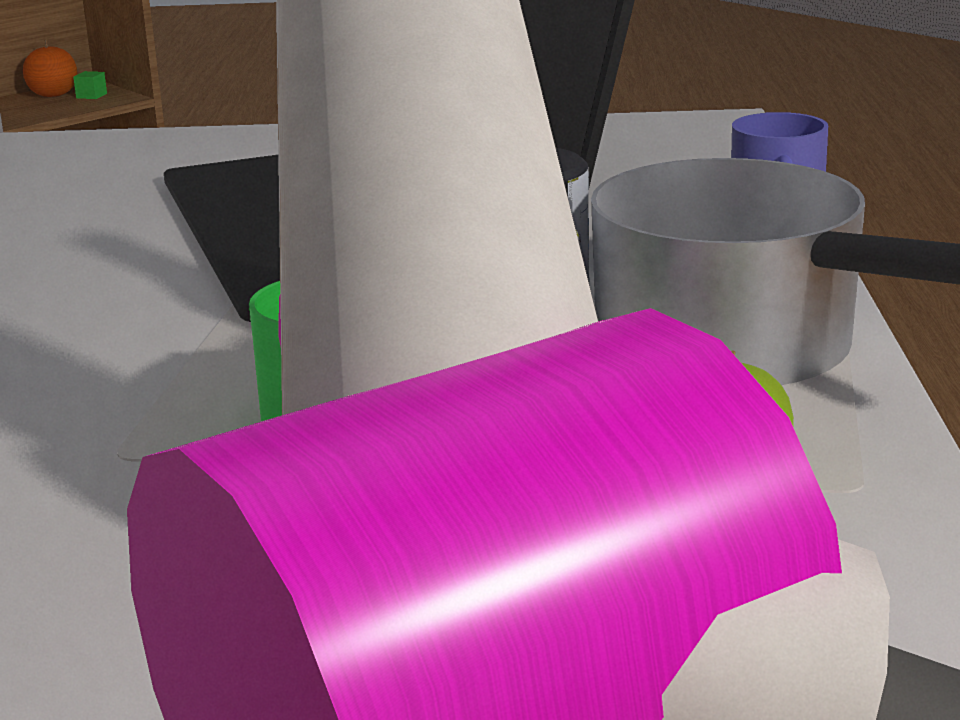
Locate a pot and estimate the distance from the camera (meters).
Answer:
[749,283], 0.940 meters

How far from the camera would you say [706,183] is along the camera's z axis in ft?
3.57

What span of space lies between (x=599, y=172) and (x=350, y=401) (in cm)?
111.1

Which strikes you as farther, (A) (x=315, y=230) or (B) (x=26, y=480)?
(B) (x=26, y=480)

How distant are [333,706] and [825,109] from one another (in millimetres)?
3868

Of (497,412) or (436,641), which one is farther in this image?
(497,412)

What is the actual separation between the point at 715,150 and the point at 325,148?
1.08 meters

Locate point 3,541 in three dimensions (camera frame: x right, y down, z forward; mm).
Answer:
(-249, 95, 836)

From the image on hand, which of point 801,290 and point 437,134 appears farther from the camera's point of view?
point 801,290

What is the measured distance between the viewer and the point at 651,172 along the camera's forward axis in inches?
42.28

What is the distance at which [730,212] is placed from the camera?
1.09m

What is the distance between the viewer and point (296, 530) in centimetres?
26.1

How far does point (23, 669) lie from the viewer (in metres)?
0.73

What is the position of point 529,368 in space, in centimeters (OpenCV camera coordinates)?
(0.9, 0.2, 30.6)

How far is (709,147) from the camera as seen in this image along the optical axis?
4.733ft

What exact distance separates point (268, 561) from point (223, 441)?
0.03 meters

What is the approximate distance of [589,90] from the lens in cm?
113.3

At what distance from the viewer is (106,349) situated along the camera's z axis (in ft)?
3.50
